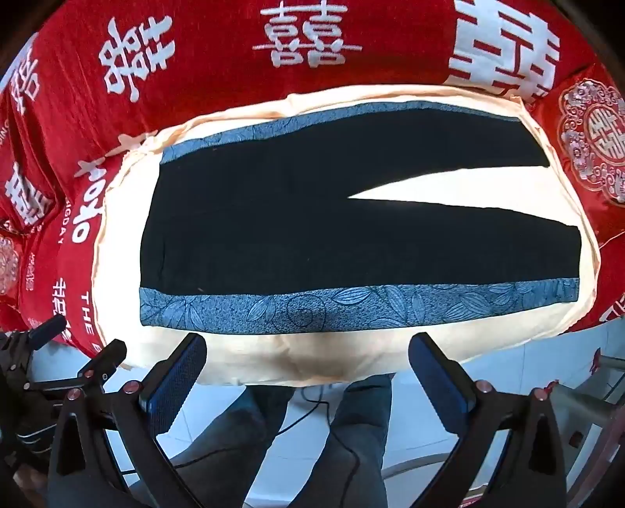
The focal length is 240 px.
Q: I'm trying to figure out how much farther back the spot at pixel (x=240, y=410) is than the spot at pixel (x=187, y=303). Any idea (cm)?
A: 10.3 cm, approximately.
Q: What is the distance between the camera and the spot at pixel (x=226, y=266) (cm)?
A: Close to 32.5 cm.
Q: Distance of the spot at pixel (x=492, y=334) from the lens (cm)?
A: About 28.6 cm.
